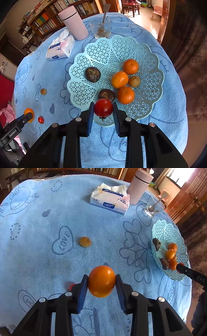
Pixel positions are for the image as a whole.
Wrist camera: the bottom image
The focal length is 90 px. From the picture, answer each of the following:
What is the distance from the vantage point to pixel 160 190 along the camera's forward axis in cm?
262.8

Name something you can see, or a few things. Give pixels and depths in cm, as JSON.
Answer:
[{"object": "small brown fruit", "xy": [85, 241], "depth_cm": 20.8}, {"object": "spoon", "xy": [152, 207], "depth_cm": 29.5}, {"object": "pink tumbler", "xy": [140, 186], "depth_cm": 24.3}, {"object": "tissue pack", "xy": [110, 199], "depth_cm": 24.8}, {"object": "blue towel cloth", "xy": [36, 260], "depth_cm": 17.9}]

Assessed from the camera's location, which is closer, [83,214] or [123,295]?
[123,295]

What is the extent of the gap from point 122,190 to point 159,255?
0.253 m

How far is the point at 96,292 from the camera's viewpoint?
10.3 centimetres

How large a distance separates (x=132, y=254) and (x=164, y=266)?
0.117m

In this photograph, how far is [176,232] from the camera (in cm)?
27.1

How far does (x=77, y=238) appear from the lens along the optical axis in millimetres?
225

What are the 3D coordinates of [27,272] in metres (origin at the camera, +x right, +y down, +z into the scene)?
(-0.190, 0.051, 0.161)

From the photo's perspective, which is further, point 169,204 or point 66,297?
point 169,204

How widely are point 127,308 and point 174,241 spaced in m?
0.363

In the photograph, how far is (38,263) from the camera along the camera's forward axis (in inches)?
7.02

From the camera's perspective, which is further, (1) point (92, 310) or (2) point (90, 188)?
(2) point (90, 188)

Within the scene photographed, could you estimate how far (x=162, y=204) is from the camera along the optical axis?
0.298 m

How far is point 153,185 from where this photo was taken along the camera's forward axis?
272.3cm

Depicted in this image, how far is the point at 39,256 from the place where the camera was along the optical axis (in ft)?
0.603

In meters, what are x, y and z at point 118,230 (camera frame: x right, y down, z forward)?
(0.044, -0.063, 0.260)

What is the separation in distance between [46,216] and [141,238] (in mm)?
309
